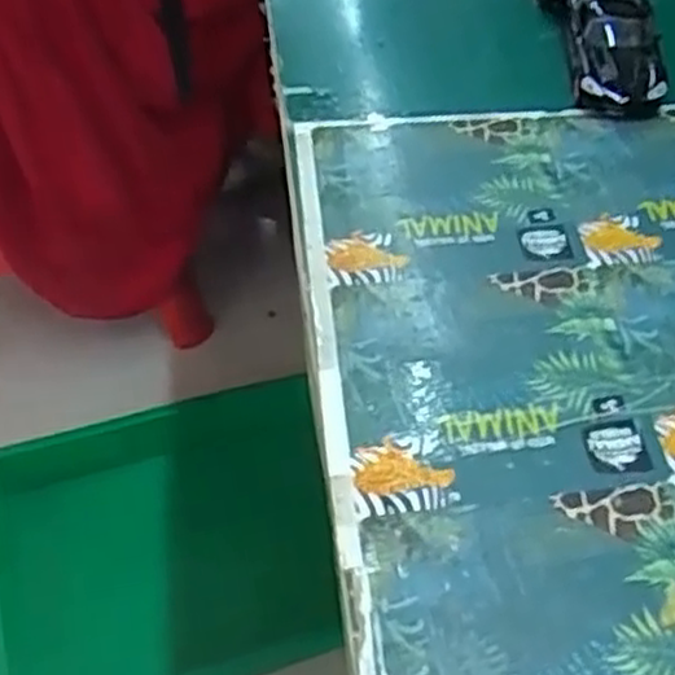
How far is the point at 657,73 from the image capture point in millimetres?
583

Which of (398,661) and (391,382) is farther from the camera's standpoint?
(391,382)

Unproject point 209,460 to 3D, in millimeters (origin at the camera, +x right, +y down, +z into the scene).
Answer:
(-163, 159, 1269)

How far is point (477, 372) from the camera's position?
0.461 m

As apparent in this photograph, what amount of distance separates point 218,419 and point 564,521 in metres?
0.900

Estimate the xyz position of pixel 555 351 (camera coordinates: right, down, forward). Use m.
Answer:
(0.110, 0.007, 0.468)

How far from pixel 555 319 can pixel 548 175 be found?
11.7 centimetres

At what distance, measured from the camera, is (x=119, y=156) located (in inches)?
53.99

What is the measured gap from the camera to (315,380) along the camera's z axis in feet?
1.533

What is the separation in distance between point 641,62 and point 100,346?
1.096 metres

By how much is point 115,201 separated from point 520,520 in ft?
3.732

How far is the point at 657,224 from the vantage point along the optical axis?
0.526 metres

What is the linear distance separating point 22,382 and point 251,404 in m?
0.488

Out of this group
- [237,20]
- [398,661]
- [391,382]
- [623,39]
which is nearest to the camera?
[398,661]

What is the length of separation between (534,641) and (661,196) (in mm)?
290

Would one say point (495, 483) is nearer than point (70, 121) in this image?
Yes

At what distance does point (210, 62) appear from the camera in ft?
4.075

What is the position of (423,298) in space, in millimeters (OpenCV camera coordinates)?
(46, -20, 499)

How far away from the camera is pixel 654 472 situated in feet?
1.380

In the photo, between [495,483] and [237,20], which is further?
[237,20]

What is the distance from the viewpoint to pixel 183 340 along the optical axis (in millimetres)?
1492

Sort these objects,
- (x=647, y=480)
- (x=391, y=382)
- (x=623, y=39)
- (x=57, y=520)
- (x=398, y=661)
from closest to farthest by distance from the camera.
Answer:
(x=398, y=661)
(x=647, y=480)
(x=391, y=382)
(x=623, y=39)
(x=57, y=520)

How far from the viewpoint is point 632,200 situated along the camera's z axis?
53.9 cm
